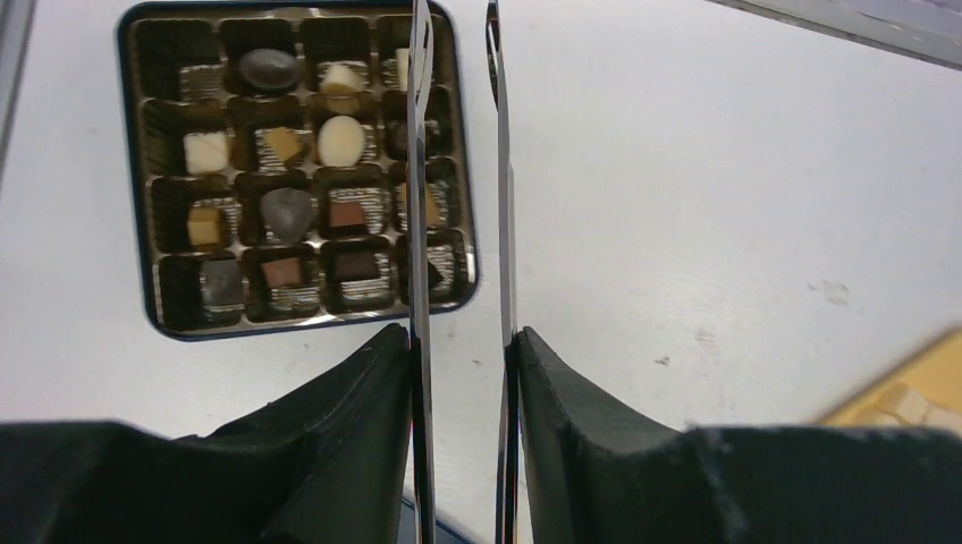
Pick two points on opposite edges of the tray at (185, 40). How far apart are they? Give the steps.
Physical size ≈ 14.6 cm
Opposite edges: (132, 170), (404, 170)
Apparent size = 404 - 132 = 272 px
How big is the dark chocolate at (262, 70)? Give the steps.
Physical size ≈ 3.4 cm
Opposite edges: (238, 70), (298, 70)
Apparent size = 298 - 238 = 60 px
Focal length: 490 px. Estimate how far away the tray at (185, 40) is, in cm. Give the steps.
Distance from the camera = focal length × physical size / apparent size = 490 × 14.6 / 272 = 26.3 cm
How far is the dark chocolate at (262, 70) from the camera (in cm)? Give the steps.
Distance from the camera = focal length × physical size / apparent size = 490 × 3.4 / 60 = 27.8 cm
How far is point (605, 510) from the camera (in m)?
0.05
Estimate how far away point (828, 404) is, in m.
0.39
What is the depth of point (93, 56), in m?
0.31
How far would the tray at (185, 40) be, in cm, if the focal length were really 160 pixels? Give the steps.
Distance from the camera = focal length × physical size / apparent size = 160 × 14.6 / 272 = 8.6 cm
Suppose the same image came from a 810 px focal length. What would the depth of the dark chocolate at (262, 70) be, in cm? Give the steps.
Distance from the camera = focal length × physical size / apparent size = 810 × 3.4 / 60 = 45.9 cm
